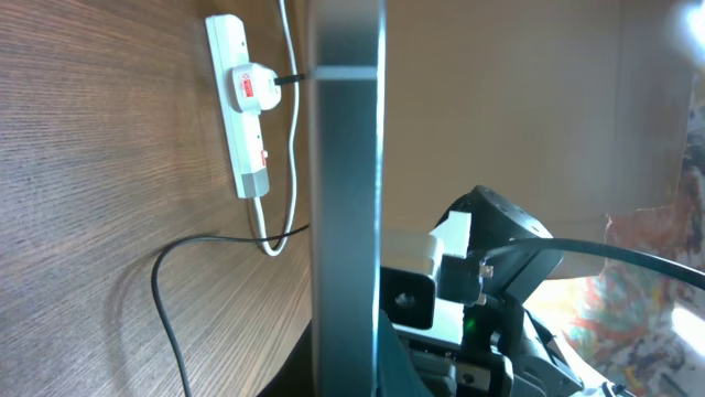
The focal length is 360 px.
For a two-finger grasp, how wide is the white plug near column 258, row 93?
about 5.0 cm

